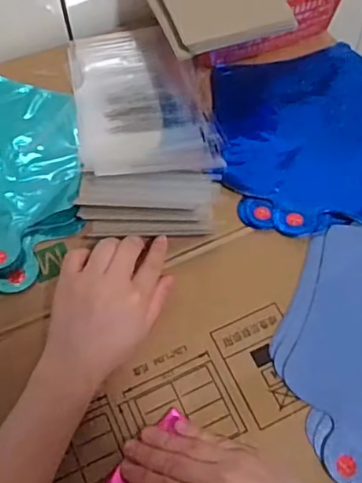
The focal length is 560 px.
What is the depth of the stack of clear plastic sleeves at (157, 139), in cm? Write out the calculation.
Opposite edges: (145, 27), (145, 234)
Real size ≈ 22.3 cm
Apparent size = 234 - 27 = 207 px
Distance = focal length × real size / apparent size = 560 × 22.3 / 207 = 60.3 cm
